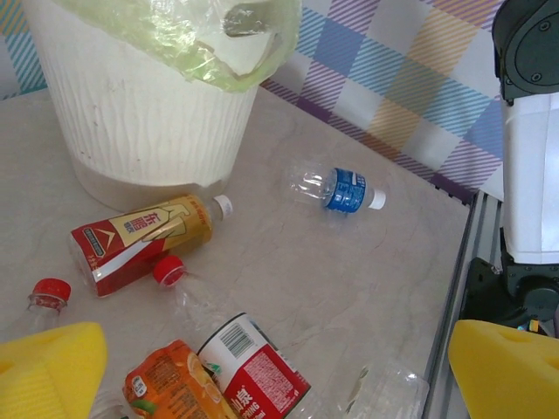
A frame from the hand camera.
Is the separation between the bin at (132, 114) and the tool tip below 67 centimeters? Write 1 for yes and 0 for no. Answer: 1
